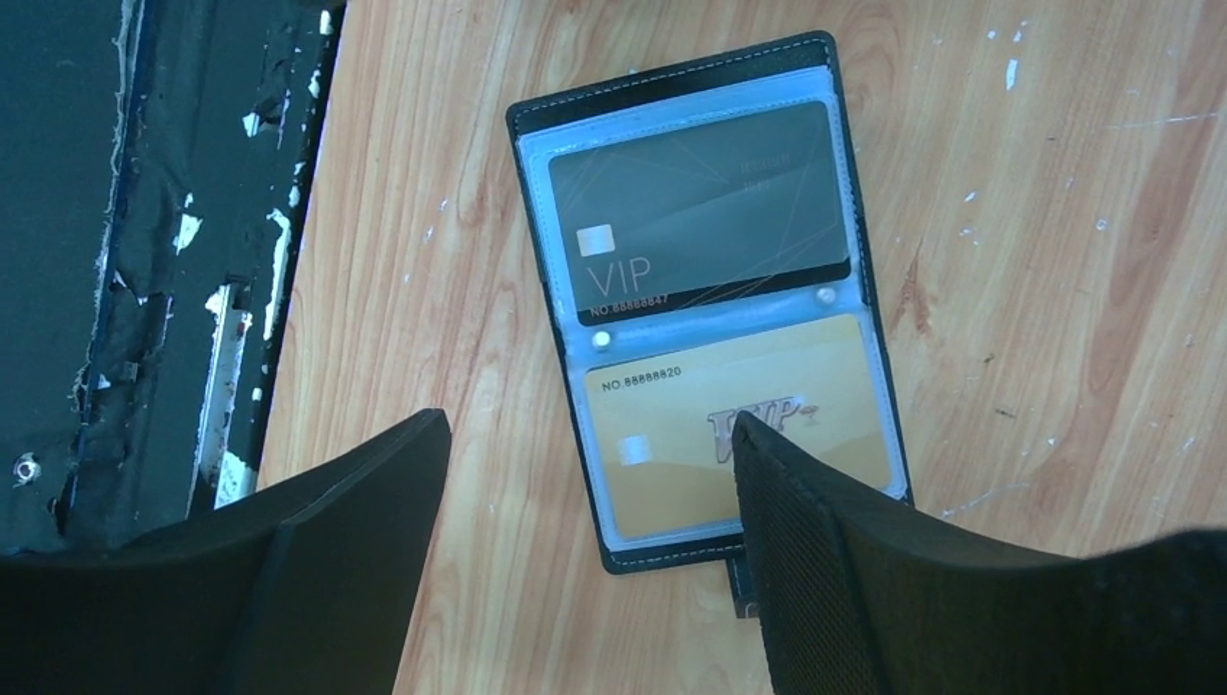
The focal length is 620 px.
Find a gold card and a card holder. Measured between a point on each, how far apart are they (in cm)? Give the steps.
Gold card: at (786, 372), depth ~ 18.9 cm
Card holder: at (688, 167), depth ~ 18.9 cm
Difference across the image ~ 6.9 cm
Depth difference = 18.9 - 18.9 = 0.0 cm
Distance = sqrt(difference across the image**2 + depth difference**2) = sqrt(6.9**2 + 0.0**2) = 6.9 cm
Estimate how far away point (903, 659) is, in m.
0.060
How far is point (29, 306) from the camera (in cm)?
21.9
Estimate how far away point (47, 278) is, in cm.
21.8
